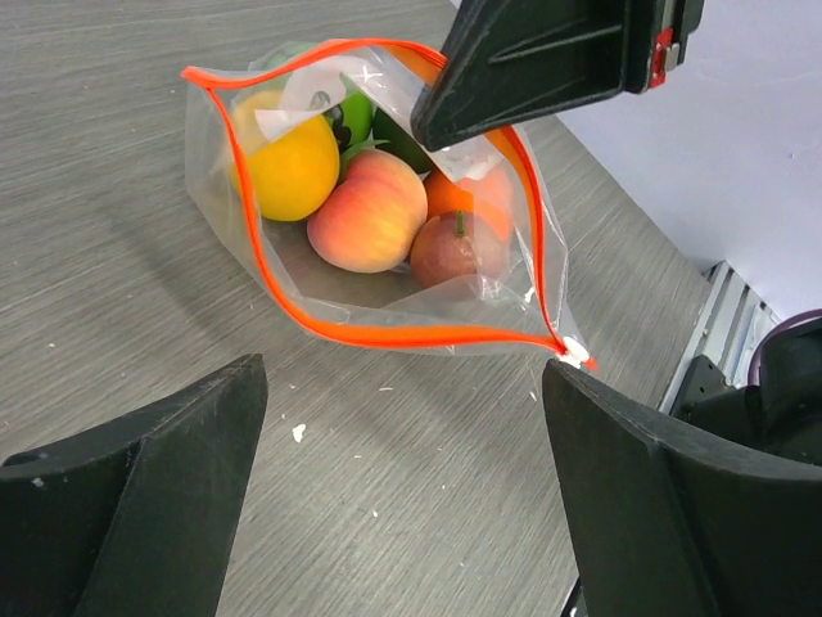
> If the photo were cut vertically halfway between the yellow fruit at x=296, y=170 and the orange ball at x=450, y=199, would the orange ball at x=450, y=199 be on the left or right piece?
right
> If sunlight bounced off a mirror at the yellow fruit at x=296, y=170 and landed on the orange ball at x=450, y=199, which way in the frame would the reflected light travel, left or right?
right
